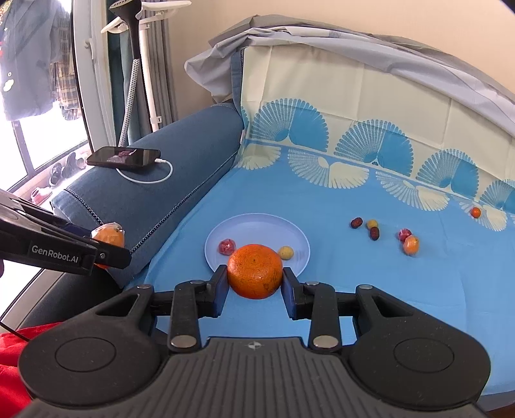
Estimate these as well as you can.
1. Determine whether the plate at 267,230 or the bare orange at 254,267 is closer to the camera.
It looks like the bare orange is nearer.
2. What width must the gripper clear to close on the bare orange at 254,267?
I'd say 3.1 cm.
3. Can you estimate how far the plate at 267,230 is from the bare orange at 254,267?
About 38.4 cm.
